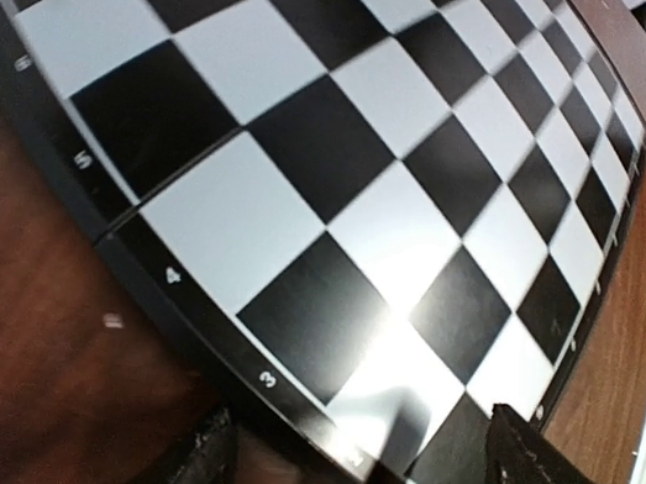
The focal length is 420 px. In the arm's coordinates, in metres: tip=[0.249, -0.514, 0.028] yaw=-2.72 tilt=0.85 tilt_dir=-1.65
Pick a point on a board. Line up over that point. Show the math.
Board: at (350, 156)
Spot straight below the gripper: (352, 423)
Offset right in the image: about -0.003 m
Offset up in the image: about 0.071 m
Image right, in the arm's axes = (cos(yaw), sin(yaw)) = (cos(-2.72), sin(-2.72)) = (-0.912, -0.409)
Image up, in the arm's axes = (-sin(yaw), cos(yaw)) = (0.409, -0.912)
Move = offset right * image right + offset up * image up = -0.003 * (-0.912, -0.409) + 0.071 * (0.409, -0.912) = (0.032, -0.064) m
New position = tip + move = (0.249, -0.514) + (0.032, -0.064) = (0.281, -0.578) m
Distance to move = sqrt(0.032^2 + (-0.064)^2) = 0.072 m
Lined up to begin with (within 0.02 m)? 0.072 >= 0.02, so no
